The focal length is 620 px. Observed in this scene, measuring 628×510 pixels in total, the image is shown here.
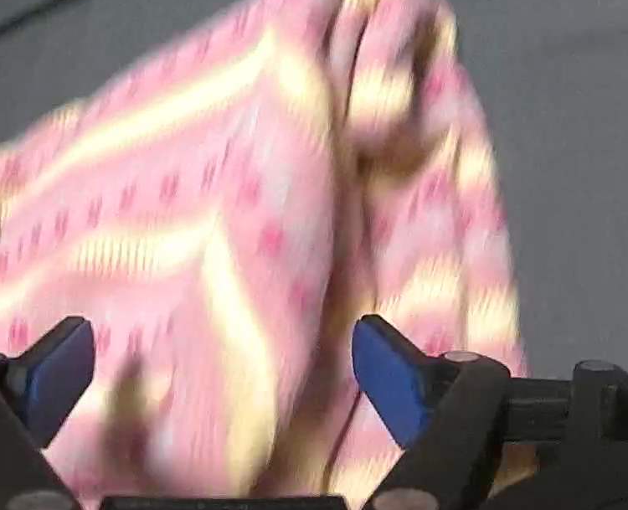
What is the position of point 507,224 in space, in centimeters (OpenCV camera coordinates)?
(5.3, -0.7, 16.8)

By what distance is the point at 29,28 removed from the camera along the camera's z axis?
365 millimetres

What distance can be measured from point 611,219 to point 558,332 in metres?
0.032

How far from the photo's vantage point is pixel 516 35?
184mm

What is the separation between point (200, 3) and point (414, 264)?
0.177 metres

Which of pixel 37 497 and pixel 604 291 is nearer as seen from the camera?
pixel 37 497

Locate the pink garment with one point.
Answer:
(213, 186)

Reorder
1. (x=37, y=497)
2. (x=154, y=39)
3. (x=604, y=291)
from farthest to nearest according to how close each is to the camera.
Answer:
(x=154, y=39) > (x=604, y=291) > (x=37, y=497)

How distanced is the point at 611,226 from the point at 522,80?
55mm

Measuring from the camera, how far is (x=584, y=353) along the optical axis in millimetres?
145

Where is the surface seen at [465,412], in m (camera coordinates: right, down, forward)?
(0.021, 0.022, 0.084)

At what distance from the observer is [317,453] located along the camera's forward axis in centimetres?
15.8

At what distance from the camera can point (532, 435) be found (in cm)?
8.7

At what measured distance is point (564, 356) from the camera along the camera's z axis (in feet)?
0.484

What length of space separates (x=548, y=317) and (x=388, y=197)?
5.7cm

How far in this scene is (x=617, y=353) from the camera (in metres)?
0.141

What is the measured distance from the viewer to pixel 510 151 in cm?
17.3
